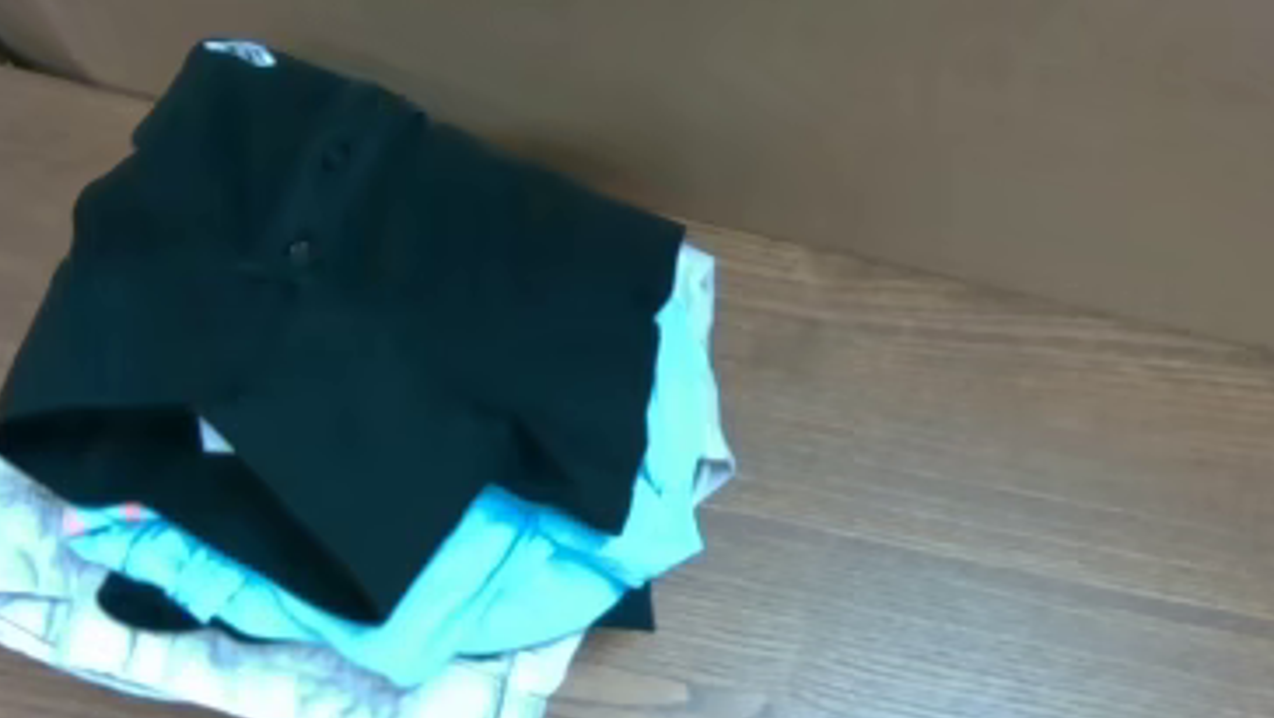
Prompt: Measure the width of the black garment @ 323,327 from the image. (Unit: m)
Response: Roughly 0.206 m

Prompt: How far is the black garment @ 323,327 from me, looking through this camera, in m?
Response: Roughly 0.371 m

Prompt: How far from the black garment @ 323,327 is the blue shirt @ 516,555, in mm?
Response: Roughly 106 mm

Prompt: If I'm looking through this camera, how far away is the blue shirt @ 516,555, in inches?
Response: Roughly 16.5 in

